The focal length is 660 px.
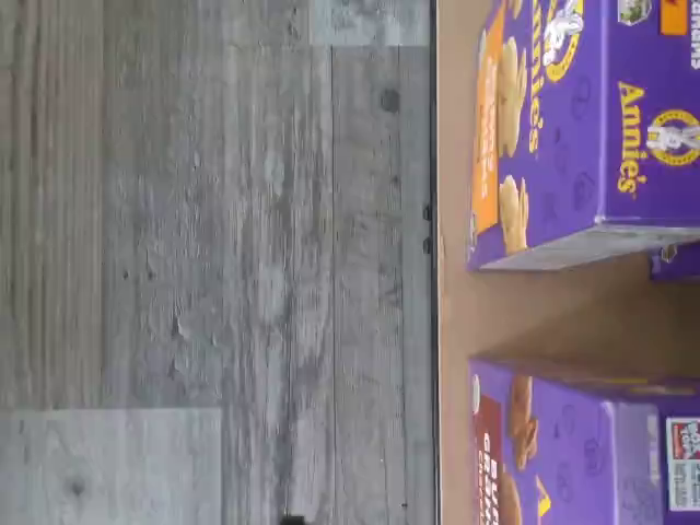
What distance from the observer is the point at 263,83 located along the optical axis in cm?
45.9

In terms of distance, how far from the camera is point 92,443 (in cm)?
44.4

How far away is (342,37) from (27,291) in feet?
0.909

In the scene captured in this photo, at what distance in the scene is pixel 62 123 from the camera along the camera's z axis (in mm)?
458

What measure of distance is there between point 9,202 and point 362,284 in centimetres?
24.8

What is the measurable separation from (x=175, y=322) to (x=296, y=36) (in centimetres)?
21.4

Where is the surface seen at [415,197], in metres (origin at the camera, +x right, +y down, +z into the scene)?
(0.038, -0.053, 0.455)

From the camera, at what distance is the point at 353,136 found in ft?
1.501

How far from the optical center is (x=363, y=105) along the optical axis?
1.506ft

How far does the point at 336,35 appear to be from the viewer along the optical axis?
462 mm

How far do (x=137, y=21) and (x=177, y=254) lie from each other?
165 millimetres

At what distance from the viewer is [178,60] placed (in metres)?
0.460

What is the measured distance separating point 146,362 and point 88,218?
106 millimetres

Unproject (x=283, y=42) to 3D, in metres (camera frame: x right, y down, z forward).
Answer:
(-0.053, -0.162, 0.461)

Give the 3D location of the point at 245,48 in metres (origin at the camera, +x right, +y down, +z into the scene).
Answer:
(-0.079, -0.157, 0.461)

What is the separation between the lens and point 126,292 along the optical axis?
45.1 centimetres

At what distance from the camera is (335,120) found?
18.04 inches

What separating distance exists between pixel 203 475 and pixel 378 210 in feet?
0.702
